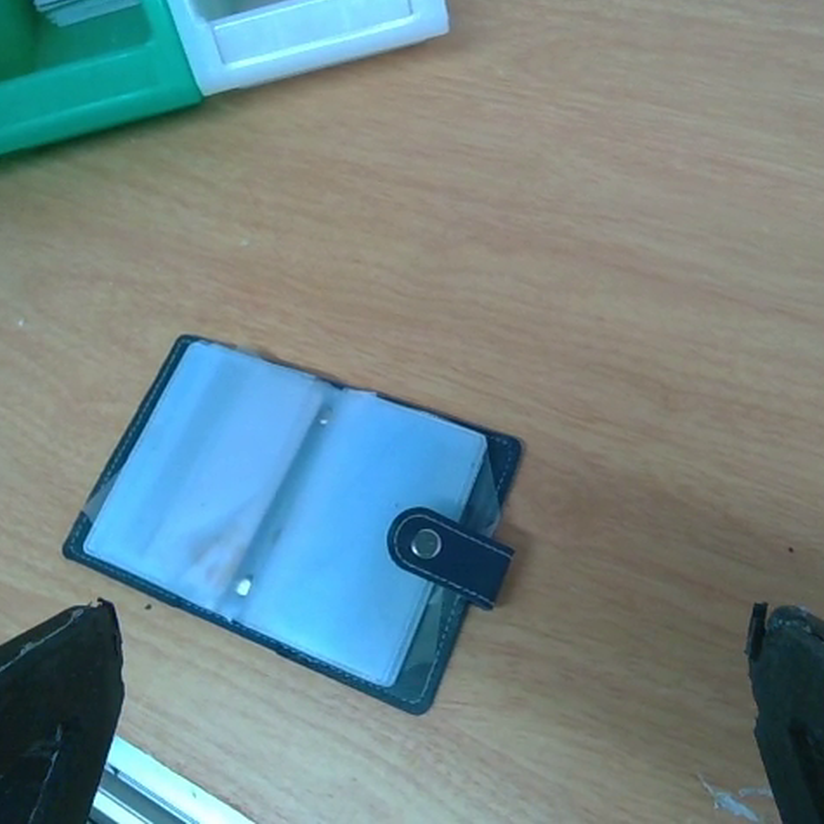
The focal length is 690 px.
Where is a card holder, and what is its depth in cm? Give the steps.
Position in the image: (313, 512)
Endpoints: (250, 638), (362, 390)
Apparent size = √((362 - 250)² + (638 - 390)²) = 272 px
Actual size ≈ 10.0 cm
Depth = focal length · actual size / apparent size = 690 · 10.0 / 272 = 25.4 cm
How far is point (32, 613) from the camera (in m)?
0.268
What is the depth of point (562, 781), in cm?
21.6
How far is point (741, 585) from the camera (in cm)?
22.8
